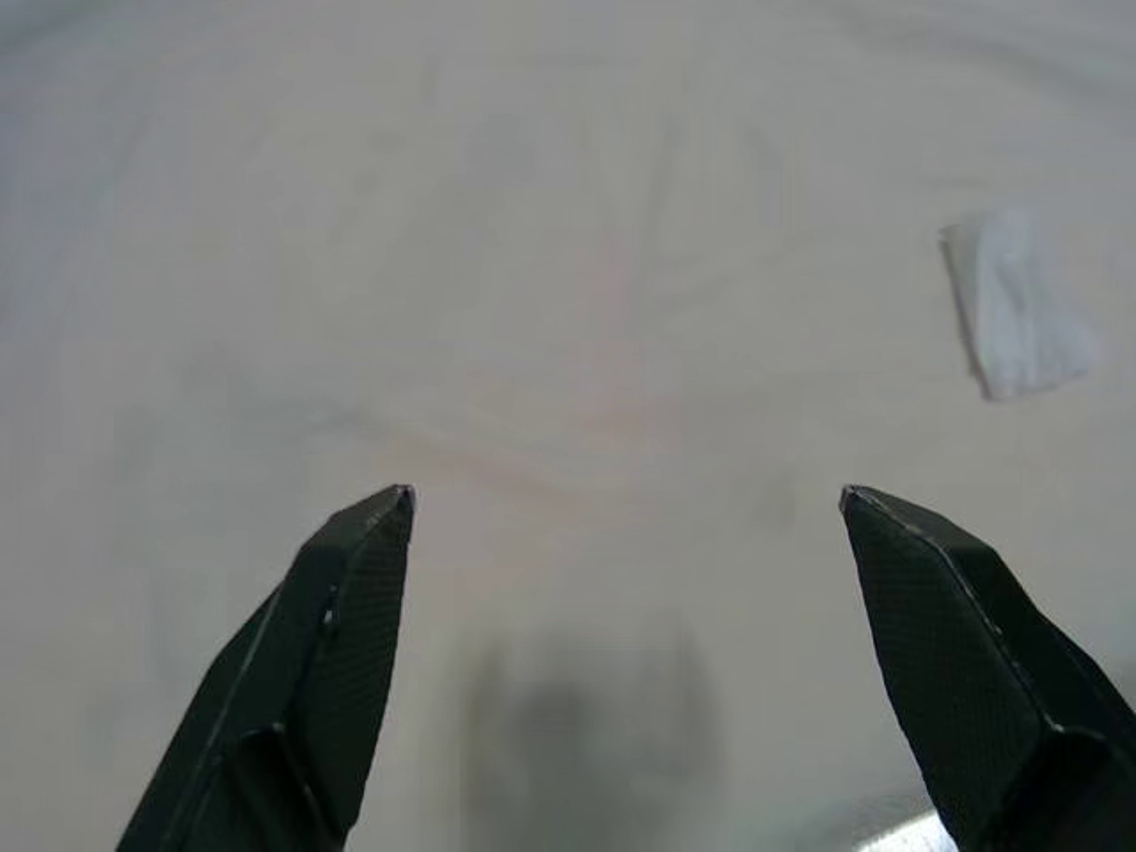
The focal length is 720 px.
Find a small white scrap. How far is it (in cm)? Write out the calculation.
Position in the image: (1014, 306)
Endpoints: (961, 327), (1053, 281)
Size in the image = sqrt((1053 - 961)^2 + (327 - 281)^2) = 103 px
Actual size: about 5.0 cm
Depth = focal length * actual size / size in the image = 720 * 5.0 / 103 = 35.0 cm
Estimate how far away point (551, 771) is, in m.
0.29
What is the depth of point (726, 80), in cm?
44.8
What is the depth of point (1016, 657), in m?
0.07
